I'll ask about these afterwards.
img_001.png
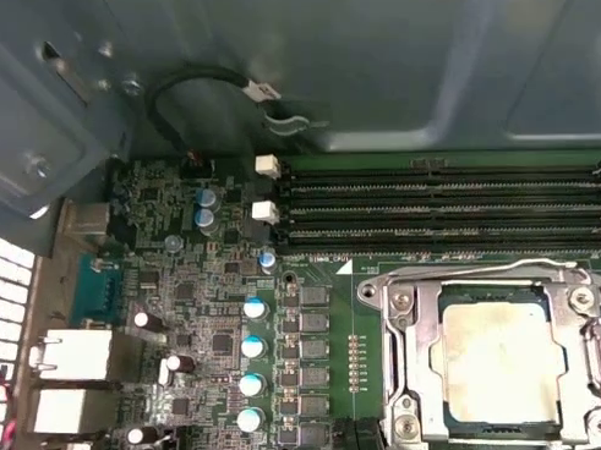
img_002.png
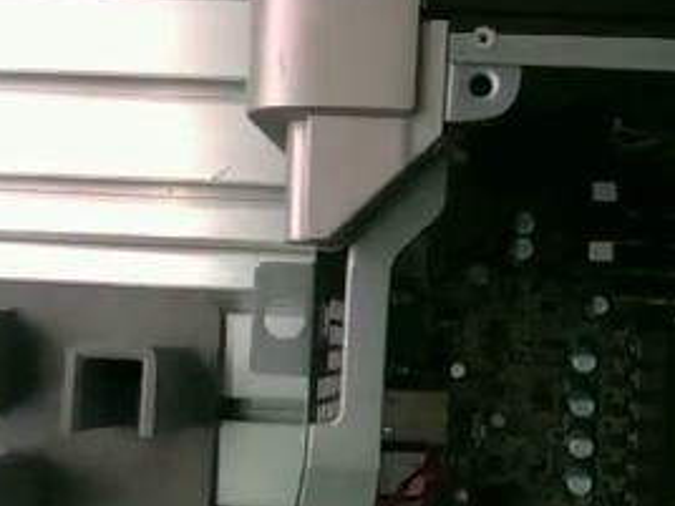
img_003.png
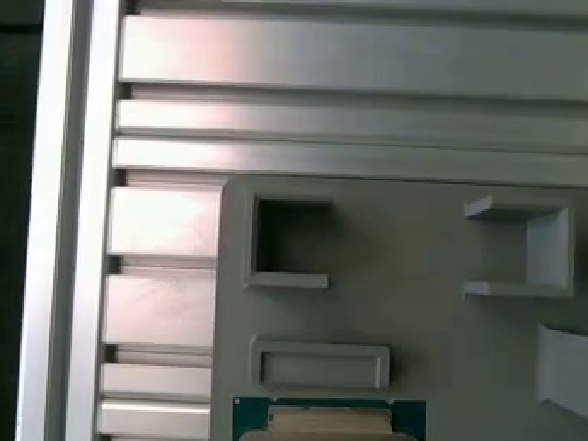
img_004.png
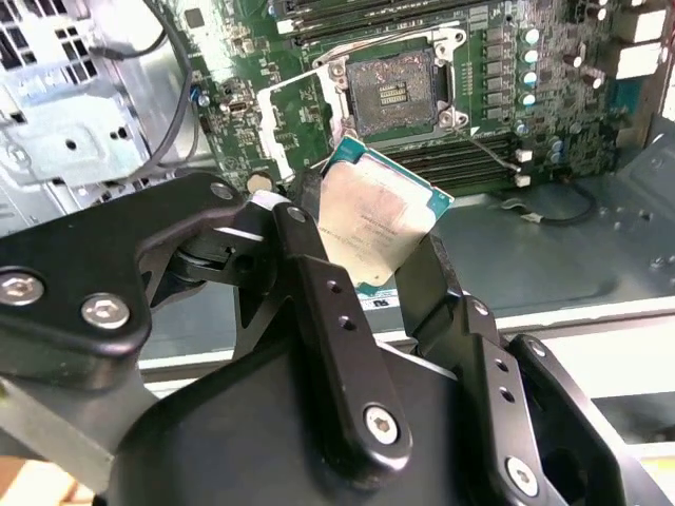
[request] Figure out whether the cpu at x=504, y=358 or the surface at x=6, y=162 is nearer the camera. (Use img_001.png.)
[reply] The surface at x=6, y=162.
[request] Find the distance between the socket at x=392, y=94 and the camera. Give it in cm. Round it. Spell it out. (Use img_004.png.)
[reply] Twenty-nine centimetres.
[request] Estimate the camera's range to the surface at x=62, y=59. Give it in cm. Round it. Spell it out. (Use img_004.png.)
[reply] Twenty-seven centimetres.
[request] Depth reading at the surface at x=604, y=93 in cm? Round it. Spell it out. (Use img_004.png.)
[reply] Twenty-nine centimetres.
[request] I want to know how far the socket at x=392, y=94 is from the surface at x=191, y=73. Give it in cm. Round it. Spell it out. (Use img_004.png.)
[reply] Fourteen centimetres.
